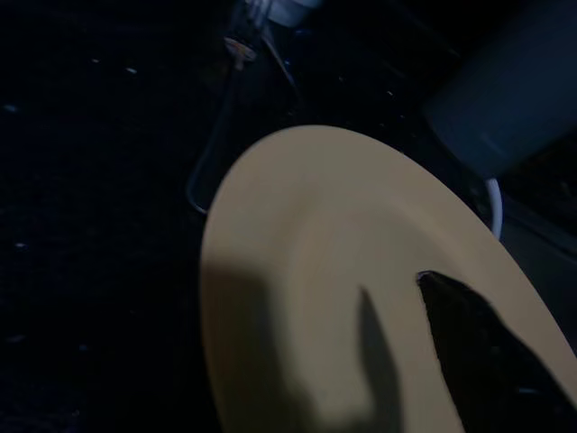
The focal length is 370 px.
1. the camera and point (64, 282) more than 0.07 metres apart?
Yes
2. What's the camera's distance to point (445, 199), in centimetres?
Roughly 22.5 centimetres
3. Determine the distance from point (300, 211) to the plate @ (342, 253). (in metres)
Roughly 0.027 metres
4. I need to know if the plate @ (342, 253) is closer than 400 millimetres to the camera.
Yes
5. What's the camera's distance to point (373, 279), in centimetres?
Roughly 16.2 centimetres
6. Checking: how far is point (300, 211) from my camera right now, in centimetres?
Roughly 14.7 centimetres
